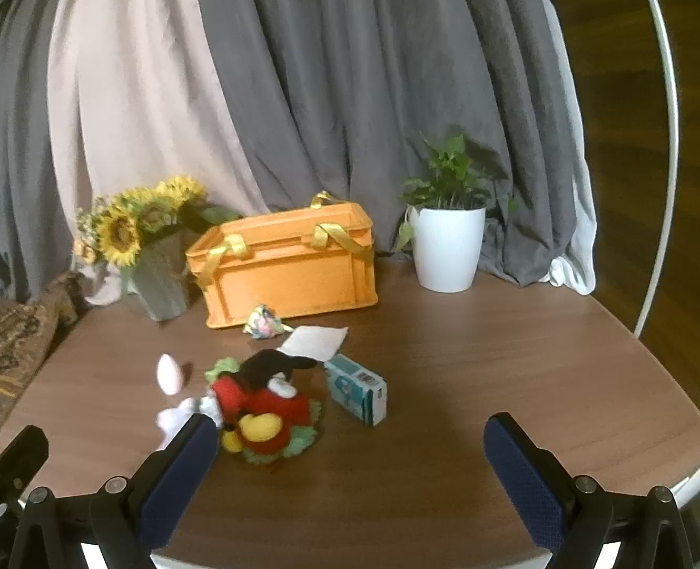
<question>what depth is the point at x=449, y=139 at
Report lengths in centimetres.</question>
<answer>52.4 cm from the camera.</answer>
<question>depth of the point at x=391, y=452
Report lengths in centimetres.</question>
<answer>Estimated at 28.0 cm.</answer>
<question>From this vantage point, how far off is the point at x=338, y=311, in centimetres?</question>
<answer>52.8 cm, roughly.</answer>
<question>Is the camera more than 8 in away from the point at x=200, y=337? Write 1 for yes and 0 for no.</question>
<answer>1</answer>
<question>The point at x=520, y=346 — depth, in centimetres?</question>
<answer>The camera is 40.4 cm from the point at x=520, y=346.</answer>
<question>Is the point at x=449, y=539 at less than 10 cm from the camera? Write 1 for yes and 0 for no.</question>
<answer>0</answer>
